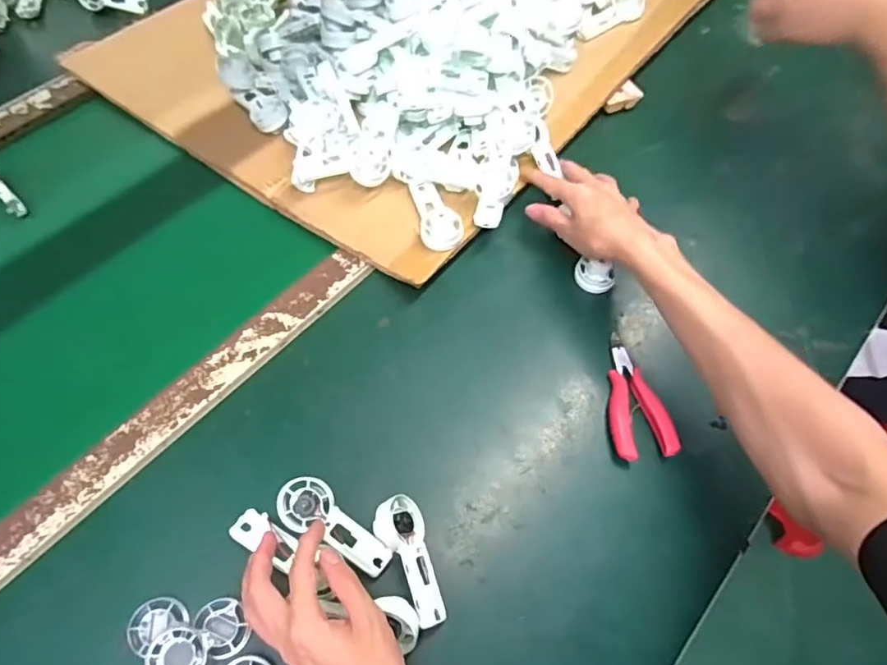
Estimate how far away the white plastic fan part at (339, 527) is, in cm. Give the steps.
Opposite edges: (284, 485), (377, 578)
Physical span ≈ 9.8 cm
Span in the image = √((377 − 284)² + (578 − 485)²) = 132 px
Focal length ≈ 550 px
Distance = focal length × physical span ÷ span in the image = 550 × 9.8 ÷ 132 = 40.8 cm
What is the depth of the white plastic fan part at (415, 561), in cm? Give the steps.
Opposite edges: (386, 500), (444, 621)
Physical span ≈ 9.8 cm
Span in the image = √((444 − 386)² + (621 − 500)²) = 134 px
Distance = focal length × physical span ÷ span in the image = 550 × 9.8 ÷ 134 = 40.2 cm
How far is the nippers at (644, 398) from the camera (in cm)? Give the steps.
Opposite edges: (625, 347), (661, 455)
Physical span ≈ 9.9 cm
Span in the image = √((661 − 625)² + (455 − 347)²) = 114 px
Distance = focal length × physical span ÷ span in the image = 550 × 9.9 ÷ 114 = 47.8 cm
